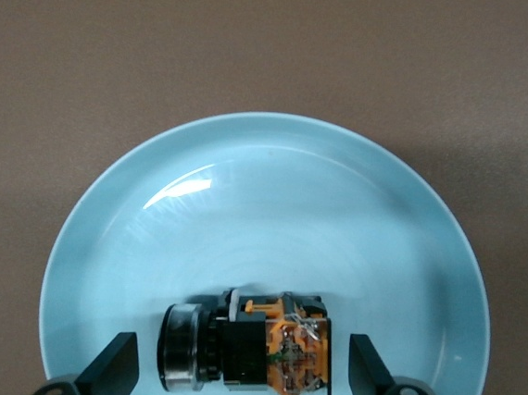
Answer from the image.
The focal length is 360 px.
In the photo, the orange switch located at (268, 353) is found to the right of the gripper.
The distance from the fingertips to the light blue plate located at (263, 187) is 7.7 cm.
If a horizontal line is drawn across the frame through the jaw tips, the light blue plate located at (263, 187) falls above it.
